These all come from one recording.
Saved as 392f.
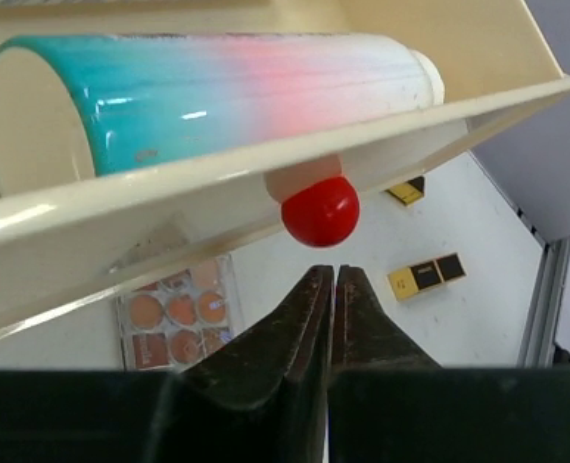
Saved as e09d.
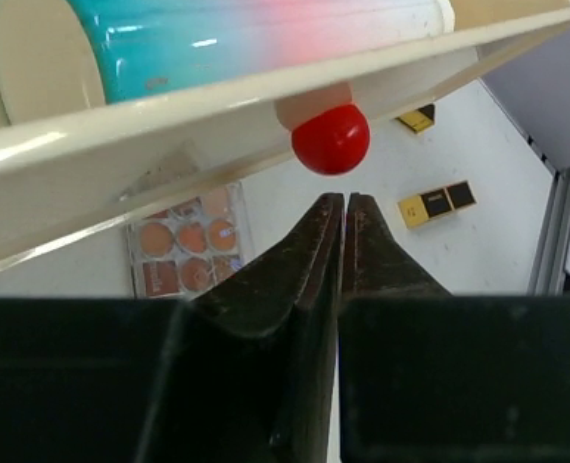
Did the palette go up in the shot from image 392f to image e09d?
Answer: Yes.
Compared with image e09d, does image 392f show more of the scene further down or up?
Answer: Up.
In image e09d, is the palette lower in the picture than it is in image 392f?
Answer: No.
